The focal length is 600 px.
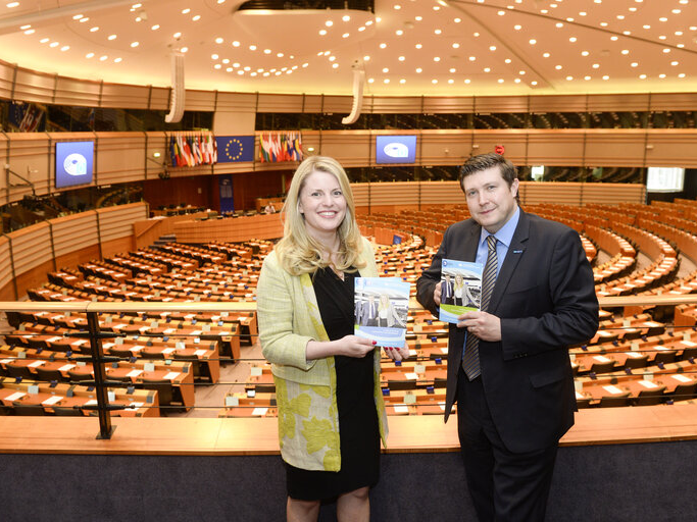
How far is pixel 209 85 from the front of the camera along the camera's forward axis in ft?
82.5

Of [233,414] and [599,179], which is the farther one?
[599,179]

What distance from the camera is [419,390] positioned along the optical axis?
724cm

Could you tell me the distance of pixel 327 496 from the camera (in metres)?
2.27

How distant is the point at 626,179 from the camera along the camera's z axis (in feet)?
91.2

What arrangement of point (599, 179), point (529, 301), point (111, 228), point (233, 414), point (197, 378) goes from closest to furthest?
1. point (529, 301)
2. point (233, 414)
3. point (197, 378)
4. point (111, 228)
5. point (599, 179)

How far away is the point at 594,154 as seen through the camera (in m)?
28.2

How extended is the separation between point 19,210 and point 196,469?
54.0 feet

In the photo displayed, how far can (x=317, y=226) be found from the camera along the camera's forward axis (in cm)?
223

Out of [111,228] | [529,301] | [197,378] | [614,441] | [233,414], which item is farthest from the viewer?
[111,228]

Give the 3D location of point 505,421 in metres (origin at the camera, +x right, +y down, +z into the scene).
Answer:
(0.59, 0.60, 2.22)

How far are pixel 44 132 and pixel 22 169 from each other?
6.75 ft

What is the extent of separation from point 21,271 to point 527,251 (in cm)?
1694

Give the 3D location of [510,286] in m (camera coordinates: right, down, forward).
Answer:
(0.60, 0.10, 2.20)

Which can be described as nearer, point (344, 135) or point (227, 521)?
point (227, 521)

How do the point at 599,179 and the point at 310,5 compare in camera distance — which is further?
the point at 599,179

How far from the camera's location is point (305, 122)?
29.4 m

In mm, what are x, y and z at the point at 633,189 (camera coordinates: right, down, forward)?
(13201, -3336, 27406)

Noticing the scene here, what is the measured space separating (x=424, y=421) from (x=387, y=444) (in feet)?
1.34

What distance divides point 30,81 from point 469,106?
19724 mm

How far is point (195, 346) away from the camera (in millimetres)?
10002

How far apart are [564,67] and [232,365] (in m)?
18.5

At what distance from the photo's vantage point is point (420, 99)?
29.5 m
